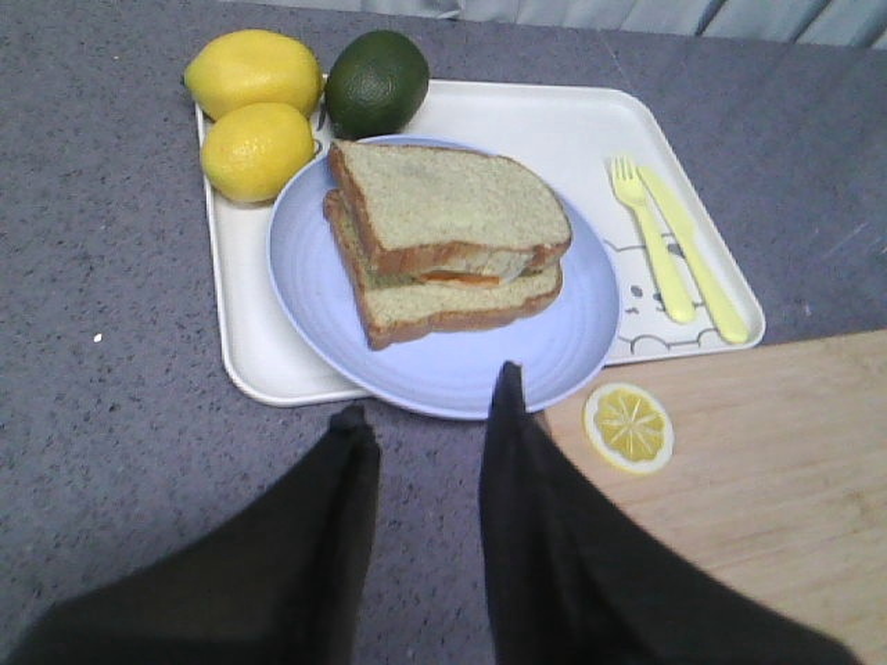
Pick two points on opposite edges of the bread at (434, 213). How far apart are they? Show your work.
Real size ≈ 13.9 cm
Edge pixels: (347, 206), (570, 226)
Size in pixels = √((570 - 347)² + (226 - 206)²) = 224 px
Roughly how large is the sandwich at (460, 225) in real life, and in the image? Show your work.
Real size ≈ 14.4 cm
Edge pixels: (339, 249), (561, 206)
Size in pixels = √((561 - 339)² + (249 - 206)²) = 226 px
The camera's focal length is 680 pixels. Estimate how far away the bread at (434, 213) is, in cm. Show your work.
Distance from the camera = focal length · real size / size in pixels = 680 · 13.9 / 224 = 42.2 cm
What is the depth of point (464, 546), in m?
0.362
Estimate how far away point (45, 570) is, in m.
0.305
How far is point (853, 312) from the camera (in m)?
0.543
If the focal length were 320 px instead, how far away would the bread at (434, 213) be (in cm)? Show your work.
Distance from the camera = focal length · real size / size in pixels = 320 · 13.9 / 224 = 19.9 cm
